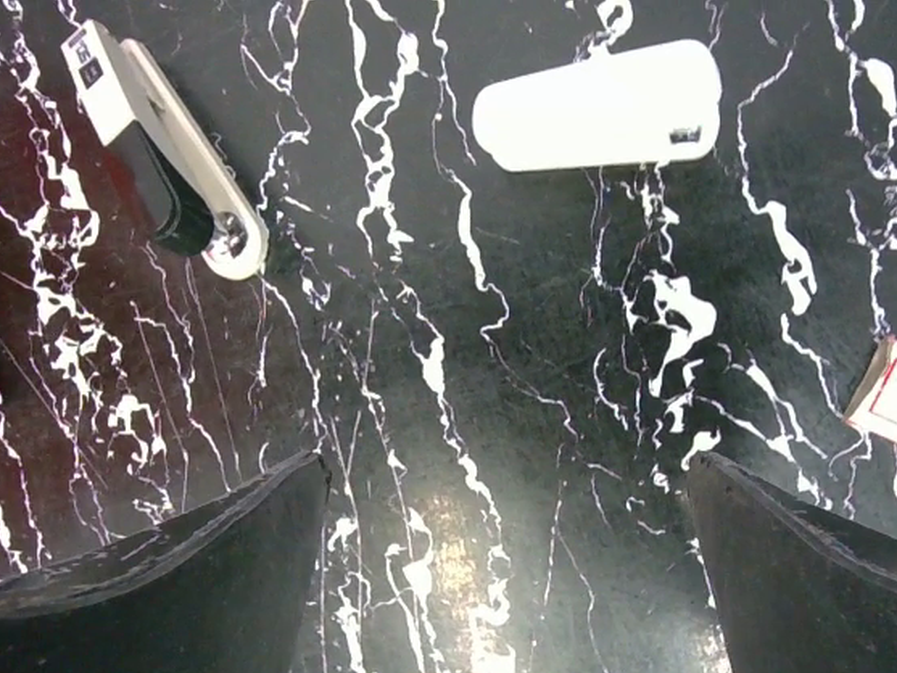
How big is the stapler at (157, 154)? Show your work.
True size: about 15.0 cm
Edge pixels: (75, 32), (240, 278)
Size in pixels = sqrt((240 - 75)^2 + (278 - 32)^2) = 296 px
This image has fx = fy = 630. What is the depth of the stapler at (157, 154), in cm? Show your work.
Depth = focal length * true size / size in pixels = 630 * 15.0 / 296 = 31.9 cm
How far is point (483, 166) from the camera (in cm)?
31.5
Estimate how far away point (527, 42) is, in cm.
30.9
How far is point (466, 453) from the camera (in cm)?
32.0
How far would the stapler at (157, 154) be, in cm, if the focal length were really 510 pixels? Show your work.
Depth = focal length * true size / size in pixels = 510 * 15.0 / 296 = 25.8 cm
